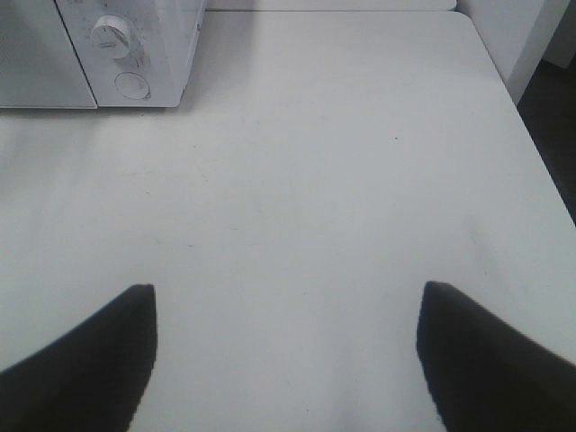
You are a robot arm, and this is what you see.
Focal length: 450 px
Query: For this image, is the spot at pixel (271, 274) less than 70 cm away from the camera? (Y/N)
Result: Y
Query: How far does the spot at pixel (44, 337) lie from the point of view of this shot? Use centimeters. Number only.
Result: 35.7
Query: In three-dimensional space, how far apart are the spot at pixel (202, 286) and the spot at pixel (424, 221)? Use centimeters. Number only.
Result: 21.6
